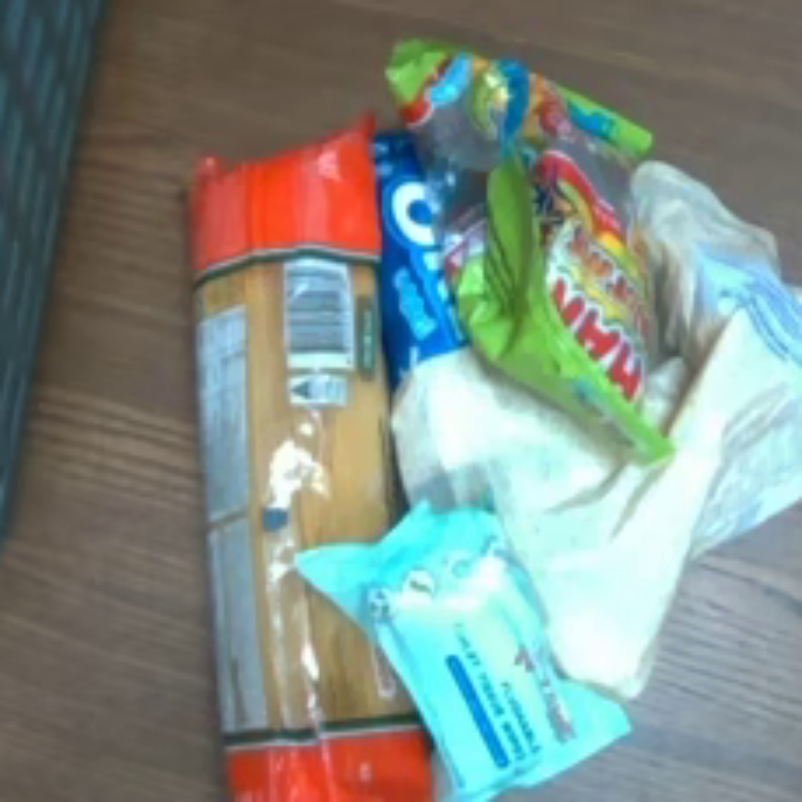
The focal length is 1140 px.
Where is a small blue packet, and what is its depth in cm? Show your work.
Pixel: (436, 586)
Edge pixels: (395, 531), (545, 780)
Size in pixels = sqrt((545 - 395)^2 + (780 - 531)^2) = 291 px
Actual size ≈ 10.4 cm
Distance = focal length * actual size / size in pixels = 1140 * 10.4 / 291 = 40.7 cm
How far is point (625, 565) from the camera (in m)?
0.42
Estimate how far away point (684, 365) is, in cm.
42.9
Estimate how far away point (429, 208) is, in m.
0.46
